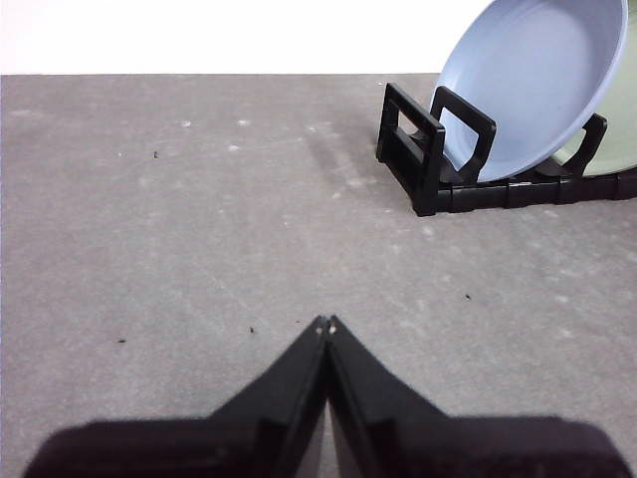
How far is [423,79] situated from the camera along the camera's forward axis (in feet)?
2.386

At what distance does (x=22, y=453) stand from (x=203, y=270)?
142 mm

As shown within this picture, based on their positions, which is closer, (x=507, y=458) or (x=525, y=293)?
(x=507, y=458)

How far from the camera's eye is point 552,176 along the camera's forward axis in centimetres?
41.2

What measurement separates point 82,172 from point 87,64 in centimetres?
31.4

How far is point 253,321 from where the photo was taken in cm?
27.6

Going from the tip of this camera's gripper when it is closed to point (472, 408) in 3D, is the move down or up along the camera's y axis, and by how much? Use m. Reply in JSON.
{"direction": "down", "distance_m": 0.061}

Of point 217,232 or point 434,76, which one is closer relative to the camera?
point 217,232

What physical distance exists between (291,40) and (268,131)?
24.2 cm

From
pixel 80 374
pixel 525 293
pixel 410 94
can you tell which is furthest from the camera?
pixel 410 94

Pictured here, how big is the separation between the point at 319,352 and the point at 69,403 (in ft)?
0.587

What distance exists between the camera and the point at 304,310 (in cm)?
28.7

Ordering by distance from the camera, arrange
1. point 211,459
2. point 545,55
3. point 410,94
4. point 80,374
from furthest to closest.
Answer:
point 410,94 → point 545,55 → point 80,374 → point 211,459

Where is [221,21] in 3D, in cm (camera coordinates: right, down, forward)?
(-14.9, -31.0, 64.4)

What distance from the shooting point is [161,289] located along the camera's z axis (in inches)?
11.55

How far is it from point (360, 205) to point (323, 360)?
0.962ft

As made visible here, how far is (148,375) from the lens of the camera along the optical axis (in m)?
0.239

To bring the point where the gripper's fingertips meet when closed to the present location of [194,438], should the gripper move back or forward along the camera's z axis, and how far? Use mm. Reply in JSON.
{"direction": "back", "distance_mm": 79}

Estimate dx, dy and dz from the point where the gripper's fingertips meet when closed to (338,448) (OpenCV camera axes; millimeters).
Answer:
(3, 22, -28)

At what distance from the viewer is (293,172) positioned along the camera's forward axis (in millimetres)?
439

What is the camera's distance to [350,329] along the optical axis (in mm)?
275

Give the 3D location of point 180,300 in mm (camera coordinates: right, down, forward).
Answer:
(-92, 38, 286)

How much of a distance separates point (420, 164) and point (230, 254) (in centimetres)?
17.7

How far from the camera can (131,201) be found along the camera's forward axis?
0.375 meters

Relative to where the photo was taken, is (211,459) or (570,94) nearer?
(211,459)

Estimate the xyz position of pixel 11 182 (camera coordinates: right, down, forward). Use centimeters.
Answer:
(-26.9, -4.9, 38.7)

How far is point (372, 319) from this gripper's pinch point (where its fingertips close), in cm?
15.6
